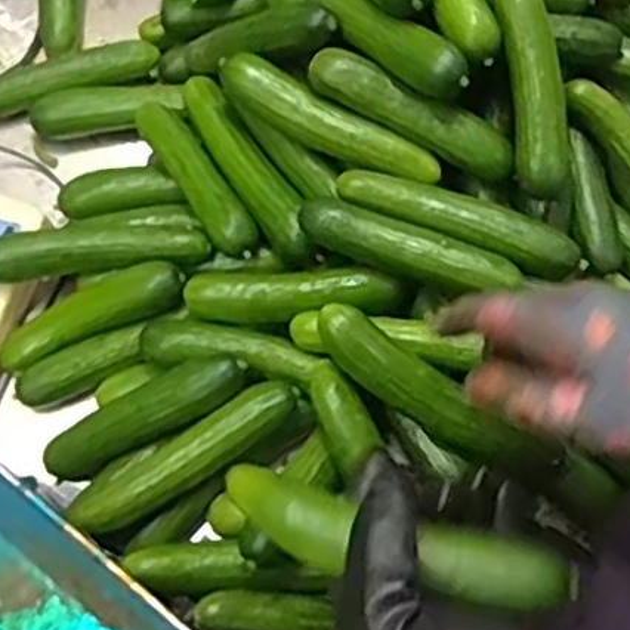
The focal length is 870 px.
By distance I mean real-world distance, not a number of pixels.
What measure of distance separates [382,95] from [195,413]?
20.8 cm

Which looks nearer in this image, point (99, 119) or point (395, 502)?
point (395, 502)

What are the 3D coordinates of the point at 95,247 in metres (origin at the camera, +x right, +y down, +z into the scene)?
(-0.131, -0.042, 0.528)

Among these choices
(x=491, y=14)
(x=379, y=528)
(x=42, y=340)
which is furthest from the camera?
(x=42, y=340)

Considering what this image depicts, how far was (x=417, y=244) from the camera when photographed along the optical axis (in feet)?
1.601

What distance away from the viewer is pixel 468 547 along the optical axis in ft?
1.265

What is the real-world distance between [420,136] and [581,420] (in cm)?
20.3

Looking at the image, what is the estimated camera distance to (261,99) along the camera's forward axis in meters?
0.513

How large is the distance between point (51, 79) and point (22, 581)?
0.332 m

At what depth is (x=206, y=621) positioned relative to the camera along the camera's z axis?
47.0cm

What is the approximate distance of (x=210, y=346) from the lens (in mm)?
501

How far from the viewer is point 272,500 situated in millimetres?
410

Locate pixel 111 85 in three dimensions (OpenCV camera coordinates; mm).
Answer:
(-139, -159, 592)

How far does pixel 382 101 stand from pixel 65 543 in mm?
285

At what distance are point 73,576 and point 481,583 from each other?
18.6cm

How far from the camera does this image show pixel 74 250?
20.71 inches

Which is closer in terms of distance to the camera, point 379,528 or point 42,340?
point 379,528

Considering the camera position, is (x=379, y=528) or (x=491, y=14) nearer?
(x=379, y=528)

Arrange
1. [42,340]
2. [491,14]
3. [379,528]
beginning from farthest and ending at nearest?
[42,340]
[491,14]
[379,528]

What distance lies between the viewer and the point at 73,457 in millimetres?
511

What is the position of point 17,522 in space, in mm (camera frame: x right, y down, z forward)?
(-137, 95, 427)

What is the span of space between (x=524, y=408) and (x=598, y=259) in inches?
6.53

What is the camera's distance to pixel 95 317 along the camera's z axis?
0.540 meters
